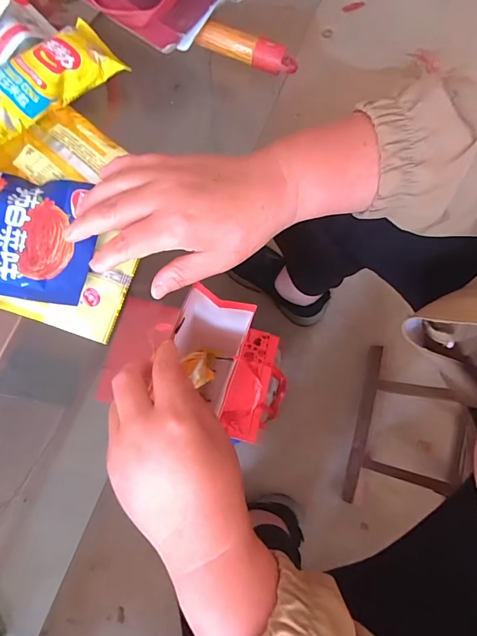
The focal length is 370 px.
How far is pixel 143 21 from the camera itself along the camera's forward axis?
1.154 ft

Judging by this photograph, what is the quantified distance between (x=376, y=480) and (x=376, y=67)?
103.3 centimetres

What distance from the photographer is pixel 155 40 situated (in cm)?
35.7

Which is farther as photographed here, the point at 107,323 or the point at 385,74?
the point at 385,74

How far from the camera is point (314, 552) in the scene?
2.384ft

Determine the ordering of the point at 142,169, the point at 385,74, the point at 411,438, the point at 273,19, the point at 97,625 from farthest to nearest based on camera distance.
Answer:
the point at 385,74 → the point at 273,19 → the point at 411,438 → the point at 97,625 → the point at 142,169

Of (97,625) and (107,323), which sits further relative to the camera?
(97,625)

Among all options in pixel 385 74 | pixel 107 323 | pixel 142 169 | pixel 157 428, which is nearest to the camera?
pixel 157 428

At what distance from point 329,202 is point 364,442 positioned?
0.619m

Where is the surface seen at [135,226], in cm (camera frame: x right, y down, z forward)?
(-7.5, -6.5, 26.0)

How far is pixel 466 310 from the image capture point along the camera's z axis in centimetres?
31.0

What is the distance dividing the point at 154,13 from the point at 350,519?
863 millimetres

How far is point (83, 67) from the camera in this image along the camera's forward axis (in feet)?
1.119

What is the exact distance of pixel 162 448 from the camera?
0.762 ft

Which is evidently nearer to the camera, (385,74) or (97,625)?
(97,625)

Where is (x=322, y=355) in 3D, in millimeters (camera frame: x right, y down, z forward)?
(180, 86, 861)

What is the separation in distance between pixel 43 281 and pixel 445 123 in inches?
12.92

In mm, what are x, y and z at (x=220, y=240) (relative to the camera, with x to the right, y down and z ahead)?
(-15, -56, 273)

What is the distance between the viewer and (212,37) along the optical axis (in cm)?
38.6

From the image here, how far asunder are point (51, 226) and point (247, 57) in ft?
0.890

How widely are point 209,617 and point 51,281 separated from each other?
10.58 inches

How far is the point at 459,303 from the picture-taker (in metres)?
0.326

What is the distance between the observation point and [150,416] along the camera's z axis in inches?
9.51
